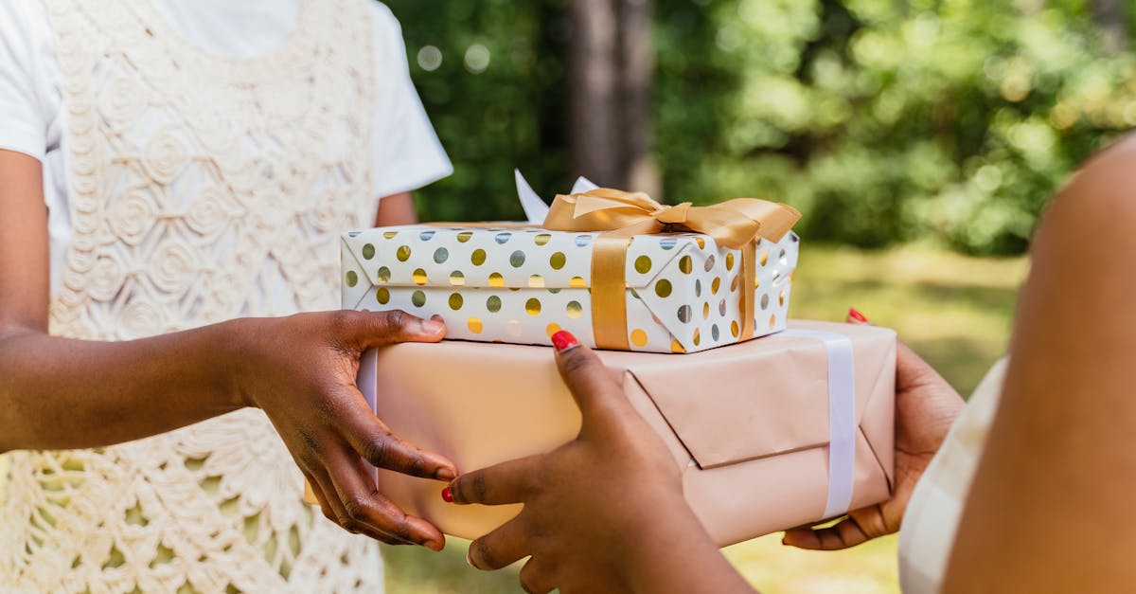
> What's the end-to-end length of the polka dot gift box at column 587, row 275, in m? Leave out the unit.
0.230
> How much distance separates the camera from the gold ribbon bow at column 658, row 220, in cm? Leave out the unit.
84.8
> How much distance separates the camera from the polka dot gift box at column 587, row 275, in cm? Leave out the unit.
80.8
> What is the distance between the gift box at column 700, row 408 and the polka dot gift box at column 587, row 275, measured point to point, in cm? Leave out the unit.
8.8
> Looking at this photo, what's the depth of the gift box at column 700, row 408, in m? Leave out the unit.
0.786
